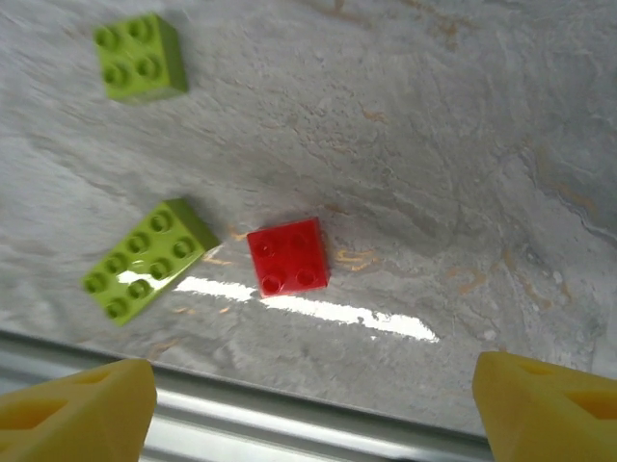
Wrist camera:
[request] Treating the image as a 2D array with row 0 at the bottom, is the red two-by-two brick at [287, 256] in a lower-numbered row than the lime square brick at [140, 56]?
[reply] yes
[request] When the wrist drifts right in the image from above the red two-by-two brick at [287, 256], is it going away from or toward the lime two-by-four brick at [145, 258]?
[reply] away from
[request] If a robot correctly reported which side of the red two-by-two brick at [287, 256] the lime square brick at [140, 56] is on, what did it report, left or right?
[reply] left
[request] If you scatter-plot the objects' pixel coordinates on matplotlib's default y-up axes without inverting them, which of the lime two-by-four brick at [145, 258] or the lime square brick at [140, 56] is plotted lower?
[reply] the lime square brick
